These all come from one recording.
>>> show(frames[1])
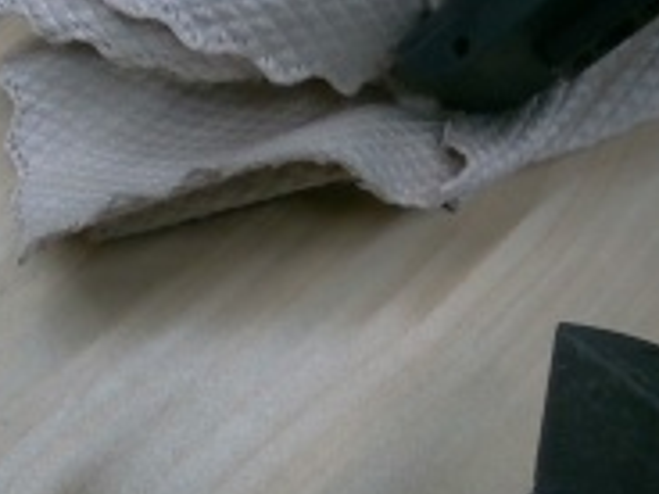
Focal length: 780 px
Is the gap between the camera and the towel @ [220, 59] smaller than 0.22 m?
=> Yes.
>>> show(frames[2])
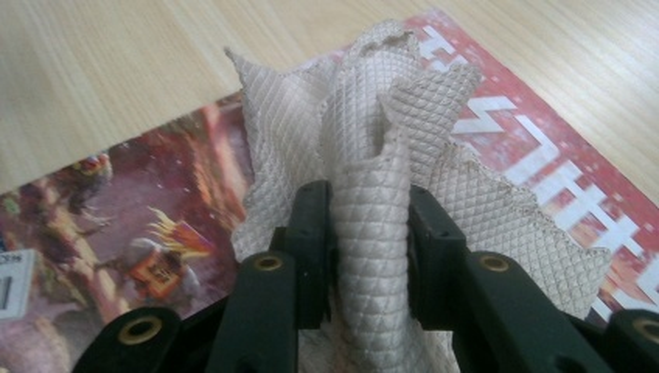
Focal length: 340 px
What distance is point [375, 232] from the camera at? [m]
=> ~0.073 m.
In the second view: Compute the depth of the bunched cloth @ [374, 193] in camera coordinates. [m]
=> ~0.073 m.
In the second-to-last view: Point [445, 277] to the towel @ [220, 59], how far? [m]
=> ~0.053 m.
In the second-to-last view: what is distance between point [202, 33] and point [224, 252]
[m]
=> ~0.036 m.
